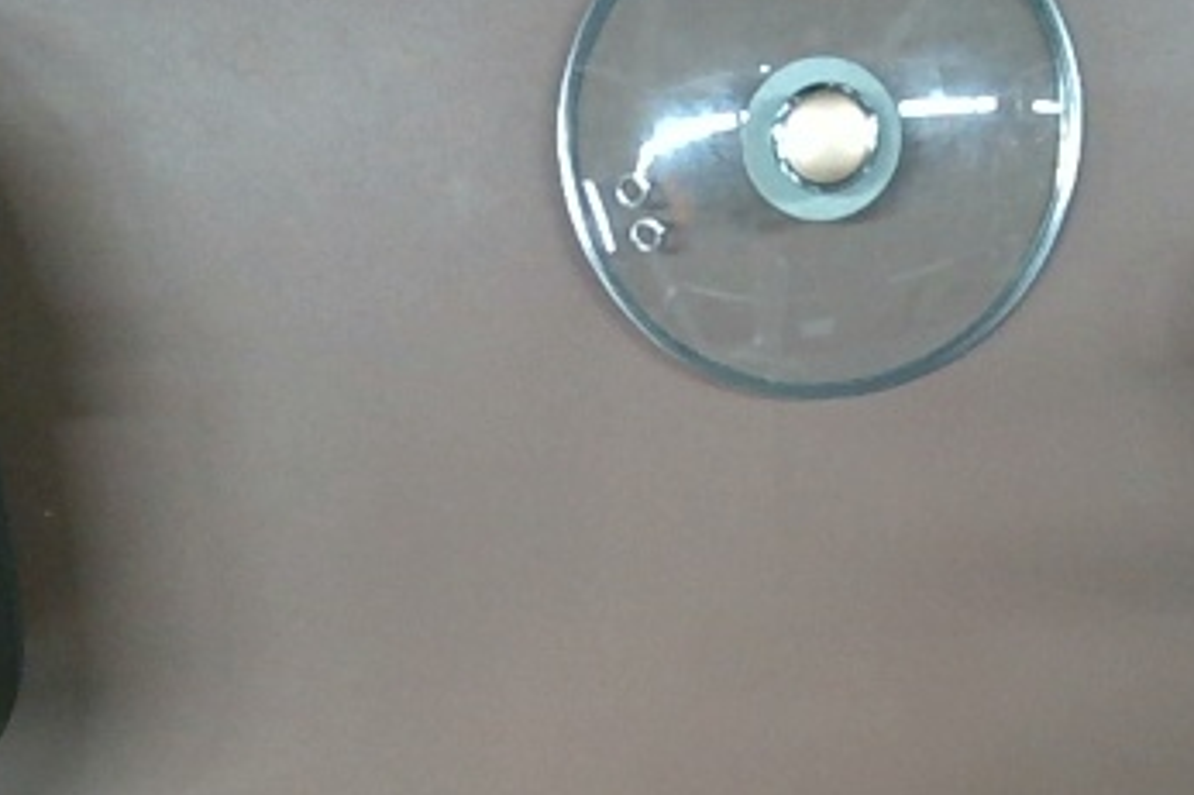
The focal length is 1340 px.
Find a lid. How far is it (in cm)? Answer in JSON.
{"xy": [820, 122], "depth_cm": 56.8}
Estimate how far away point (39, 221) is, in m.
0.633
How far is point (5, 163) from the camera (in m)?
0.626
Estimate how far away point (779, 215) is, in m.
0.629
